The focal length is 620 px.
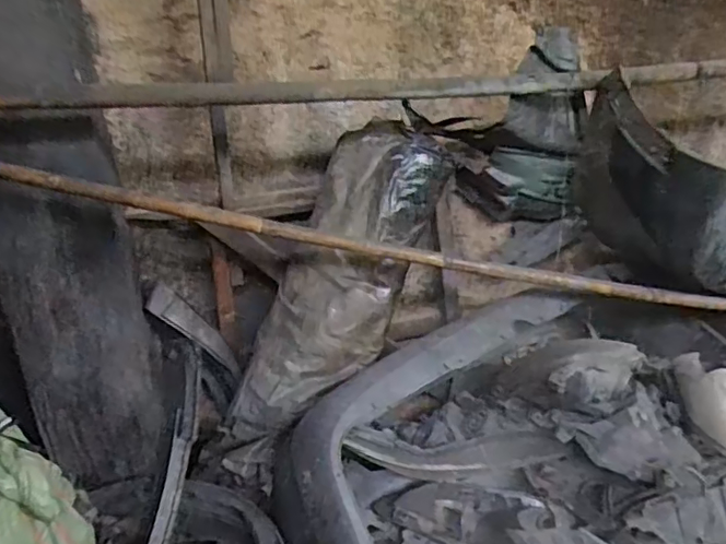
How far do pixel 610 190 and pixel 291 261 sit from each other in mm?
1013

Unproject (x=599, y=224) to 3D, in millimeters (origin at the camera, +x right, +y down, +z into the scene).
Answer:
(795, -160, 2070)

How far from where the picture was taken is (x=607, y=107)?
5.574ft

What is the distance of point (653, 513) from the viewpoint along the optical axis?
1631 mm

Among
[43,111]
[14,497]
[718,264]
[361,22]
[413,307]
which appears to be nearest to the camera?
[14,497]

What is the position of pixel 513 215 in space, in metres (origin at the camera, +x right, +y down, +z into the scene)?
(0.528, -0.197, 2.169)

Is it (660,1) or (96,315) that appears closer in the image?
(96,315)

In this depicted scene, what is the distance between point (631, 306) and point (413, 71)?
4.040 feet

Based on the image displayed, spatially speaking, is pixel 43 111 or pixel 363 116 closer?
pixel 43 111

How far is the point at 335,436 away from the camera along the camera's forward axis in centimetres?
151.6

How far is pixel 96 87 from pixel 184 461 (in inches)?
37.27

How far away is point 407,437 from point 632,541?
2.408 feet

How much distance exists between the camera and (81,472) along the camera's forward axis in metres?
1.935

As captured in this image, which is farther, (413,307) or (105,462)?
(413,307)

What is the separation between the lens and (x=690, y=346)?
90.10 inches

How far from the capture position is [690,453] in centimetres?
153.0

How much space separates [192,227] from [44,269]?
1.350ft

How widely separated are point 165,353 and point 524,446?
3.682 feet

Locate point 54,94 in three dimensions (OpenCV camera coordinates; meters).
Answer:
(-0.708, -0.408, 1.444)

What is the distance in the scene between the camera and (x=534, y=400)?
1.852m

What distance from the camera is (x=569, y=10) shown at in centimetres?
204.4

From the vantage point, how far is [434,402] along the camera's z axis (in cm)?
224.9

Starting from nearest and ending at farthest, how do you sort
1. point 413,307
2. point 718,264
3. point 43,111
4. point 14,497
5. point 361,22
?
point 14,497 → point 43,111 → point 718,264 → point 361,22 → point 413,307
